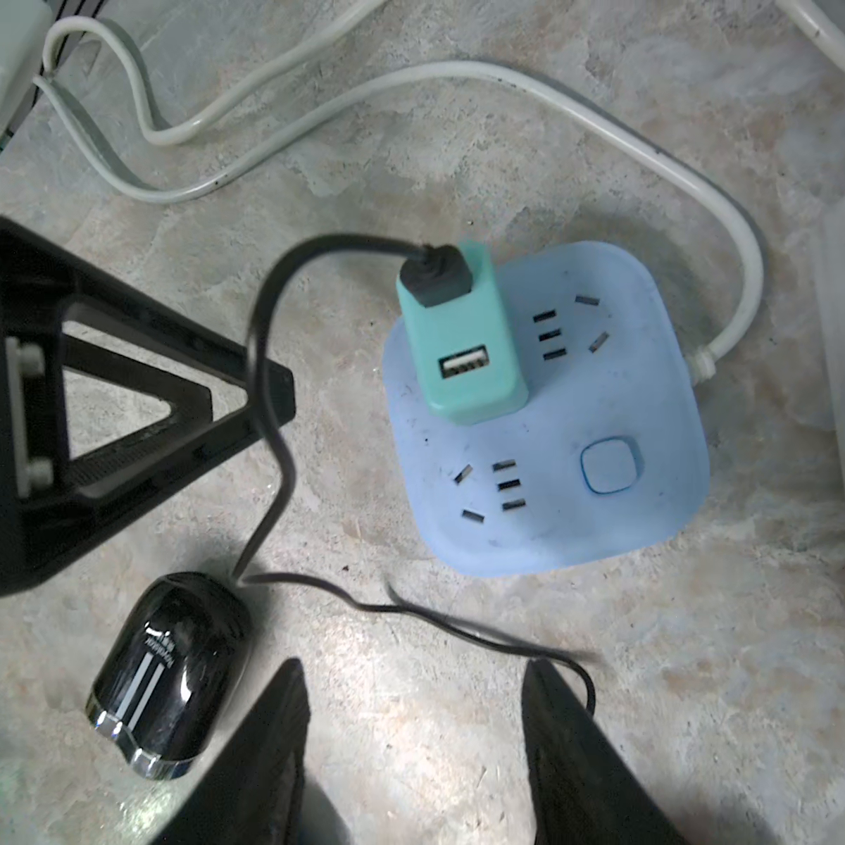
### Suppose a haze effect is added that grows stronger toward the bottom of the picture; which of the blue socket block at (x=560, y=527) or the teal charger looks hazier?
the blue socket block

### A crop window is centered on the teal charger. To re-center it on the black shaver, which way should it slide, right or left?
left

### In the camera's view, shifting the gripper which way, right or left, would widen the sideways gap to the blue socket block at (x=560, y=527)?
left

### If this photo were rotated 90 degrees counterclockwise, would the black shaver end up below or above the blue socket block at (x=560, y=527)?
below

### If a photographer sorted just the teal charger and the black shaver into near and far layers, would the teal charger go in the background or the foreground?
the foreground

